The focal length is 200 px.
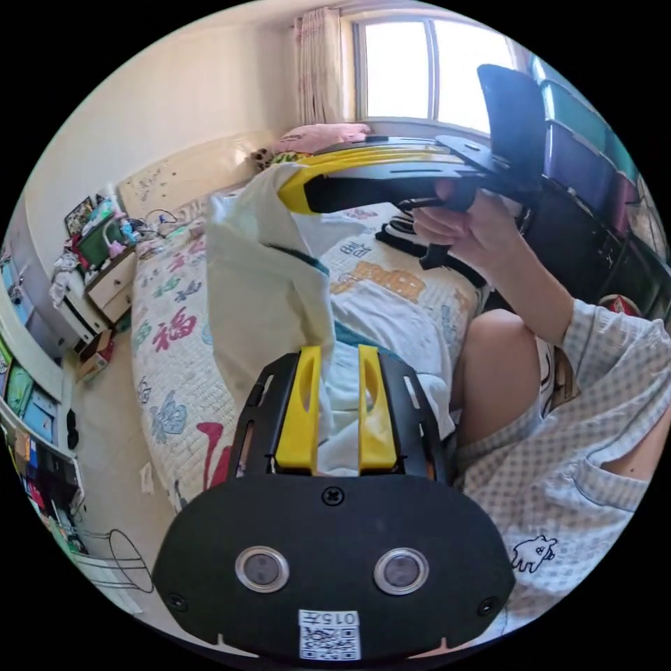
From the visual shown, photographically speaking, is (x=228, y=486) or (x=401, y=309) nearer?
(x=228, y=486)

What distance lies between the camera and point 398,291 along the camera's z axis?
0.383m

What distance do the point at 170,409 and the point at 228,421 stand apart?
0.387 ft

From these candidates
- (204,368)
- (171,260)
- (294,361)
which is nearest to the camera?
(294,361)

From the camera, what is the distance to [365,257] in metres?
0.469

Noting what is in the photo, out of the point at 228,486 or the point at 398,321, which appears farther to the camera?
the point at 398,321

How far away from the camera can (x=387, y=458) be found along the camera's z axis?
0.061 meters

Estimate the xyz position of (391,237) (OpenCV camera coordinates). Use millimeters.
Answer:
(145, -288, 493)

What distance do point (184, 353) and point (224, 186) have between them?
231.9 cm

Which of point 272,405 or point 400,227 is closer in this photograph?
point 272,405

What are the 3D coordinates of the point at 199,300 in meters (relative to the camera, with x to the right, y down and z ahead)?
(-0.348, -0.102, 0.409)

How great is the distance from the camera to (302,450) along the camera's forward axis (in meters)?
0.064

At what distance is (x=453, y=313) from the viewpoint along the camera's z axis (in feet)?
1.188

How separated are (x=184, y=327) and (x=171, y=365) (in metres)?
0.105

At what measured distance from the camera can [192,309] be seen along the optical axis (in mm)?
390

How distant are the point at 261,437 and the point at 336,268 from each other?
0.429 meters

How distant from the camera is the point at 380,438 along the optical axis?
68mm

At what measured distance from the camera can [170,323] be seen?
0.368 m

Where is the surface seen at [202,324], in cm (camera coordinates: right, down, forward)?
(-29.1, -3.5, 35.6)

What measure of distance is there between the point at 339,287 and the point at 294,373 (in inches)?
12.89

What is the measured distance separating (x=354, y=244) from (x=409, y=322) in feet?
1.008

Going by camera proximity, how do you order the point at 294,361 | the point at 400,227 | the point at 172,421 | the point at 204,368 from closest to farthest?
the point at 294,361 < the point at 172,421 < the point at 204,368 < the point at 400,227

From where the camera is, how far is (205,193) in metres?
1.415
